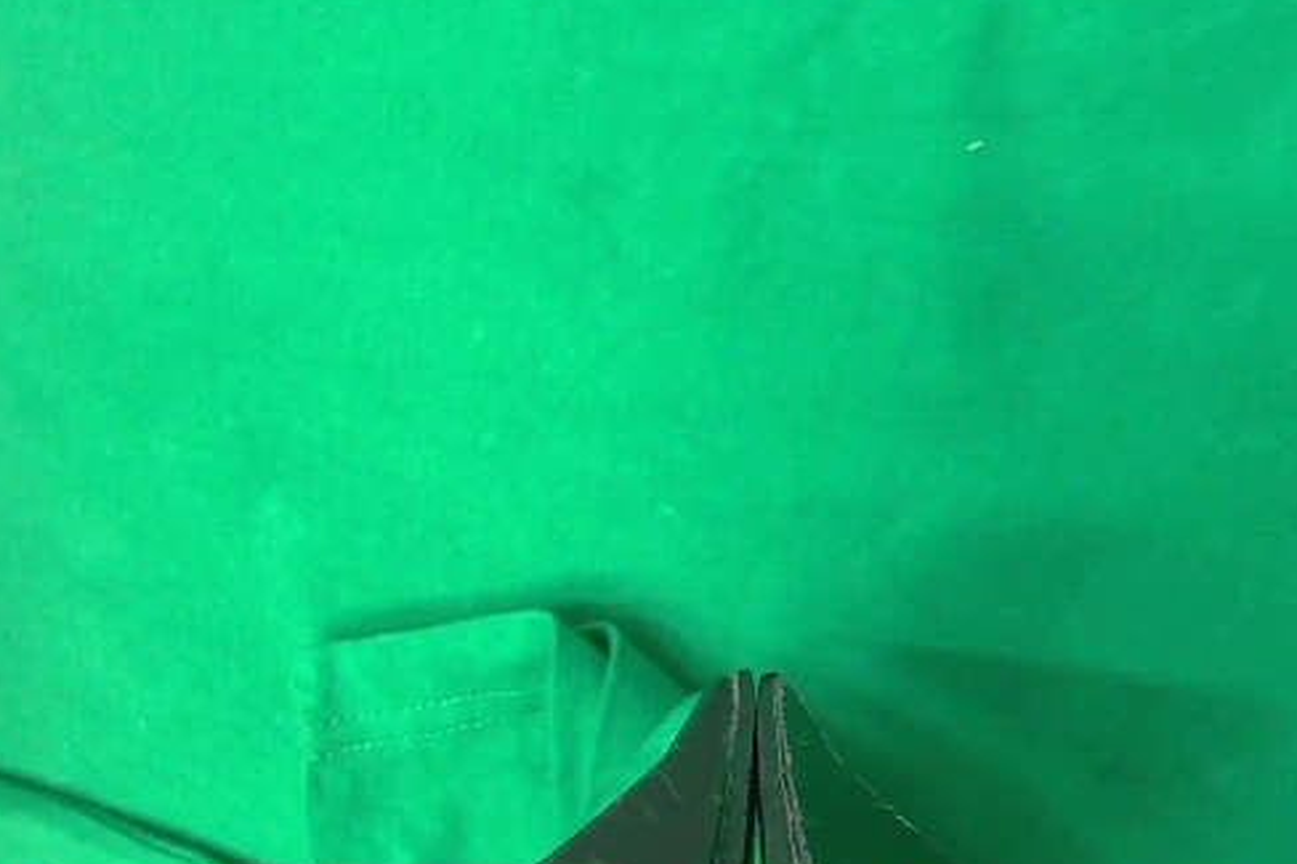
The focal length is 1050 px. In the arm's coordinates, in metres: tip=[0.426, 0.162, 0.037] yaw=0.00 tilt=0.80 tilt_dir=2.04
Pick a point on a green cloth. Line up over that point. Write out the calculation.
Green cloth: pixel (1043, 341)
Spot straight below the gripper: (815, 666)
Error right in the image ≈ 0.034 m
Error up in the image ≈ 0.050 m
Image right, in the arm's axes = (cos(yaw), sin(yaw)) = (cos(0.00), sin(0.00)) = (1.000, 0.000)
Image up, in the arm's axes = (-sin(yaw), cos(yaw)) = (0.000, 1.000)
Move = error right × image right + error up × image up = 0.034 × (1.000, 0.000) + 0.050 × (0.000, 1.000) = (0.034, 0.050) m
Goal = tip + move = (0.426, 0.162) + (0.034, 0.050) = (0.460, 0.212) m
Distance to move = √(0.034² + 0.050²) = 0.060 m
Lined up already (within 0.02 m)? 0.060 ≥ 0.02, so no
